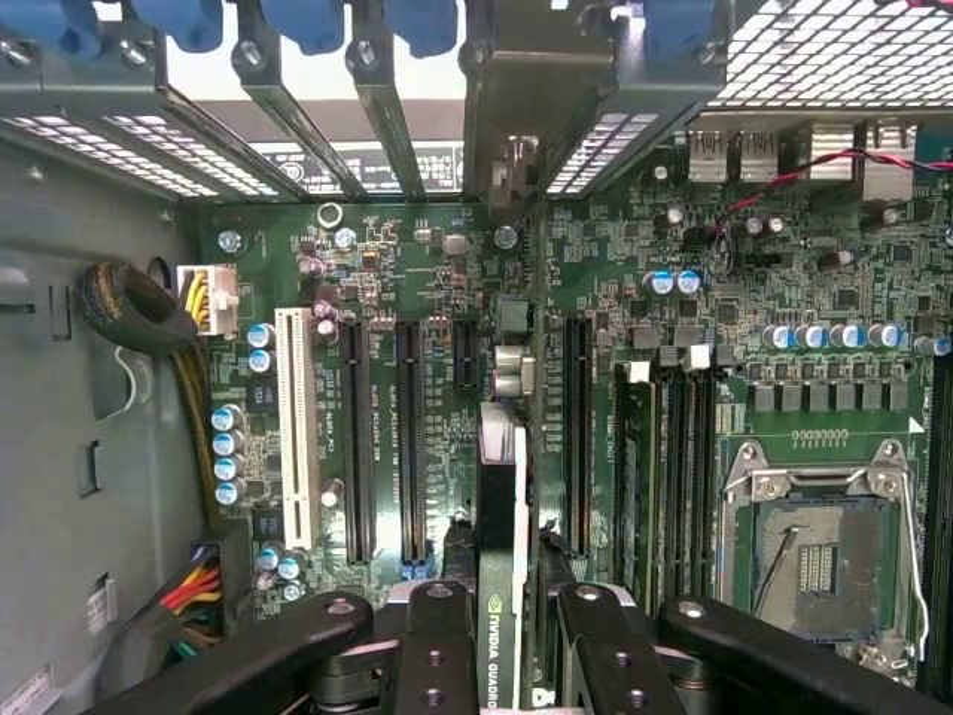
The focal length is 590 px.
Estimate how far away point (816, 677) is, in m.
0.081
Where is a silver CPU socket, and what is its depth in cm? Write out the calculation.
Position in the image: (812, 551)
Edge pixels: (722, 552), (916, 550)
Apparent span = sqrt((916 - 722)^2 + (552 - 550)^2) = 194 px
Physical span ≈ 7.4 cm
Depth = focal length * physical span / apparent span = 590 * 7.4 / 194 = 22.5 cm
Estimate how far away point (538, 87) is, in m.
0.112
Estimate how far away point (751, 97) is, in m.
0.165
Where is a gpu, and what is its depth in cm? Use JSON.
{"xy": [502, 522], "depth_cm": 13.0}
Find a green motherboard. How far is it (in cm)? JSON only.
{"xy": [373, 268], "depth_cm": 21.4}
